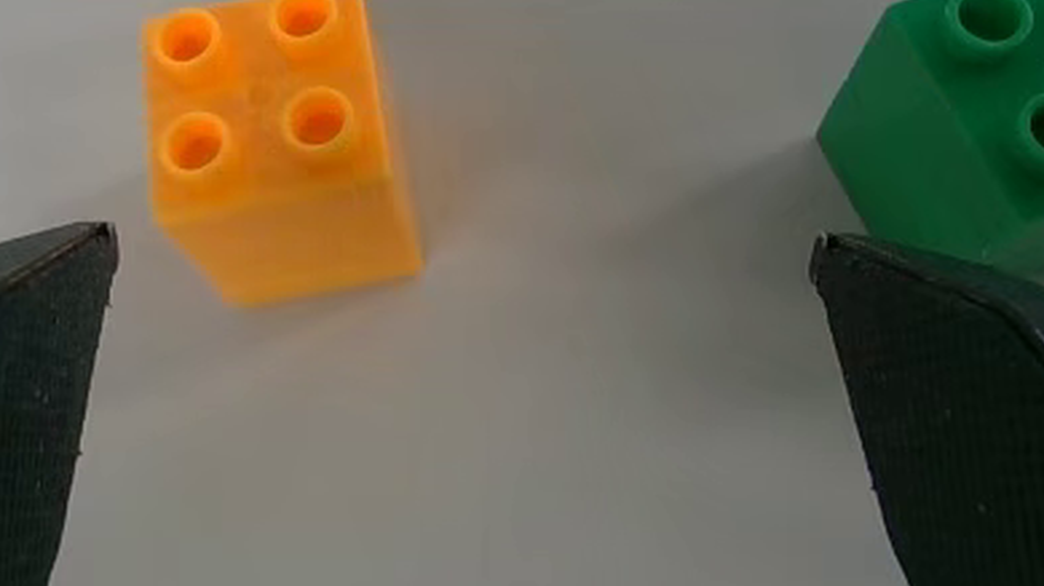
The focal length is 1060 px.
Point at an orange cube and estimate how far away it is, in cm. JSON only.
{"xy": [277, 169], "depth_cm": 14.1}
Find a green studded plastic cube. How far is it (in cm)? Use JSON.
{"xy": [1039, 103], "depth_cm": 12.7}
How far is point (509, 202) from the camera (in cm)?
17.3
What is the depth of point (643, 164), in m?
0.17
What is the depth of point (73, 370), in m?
0.09
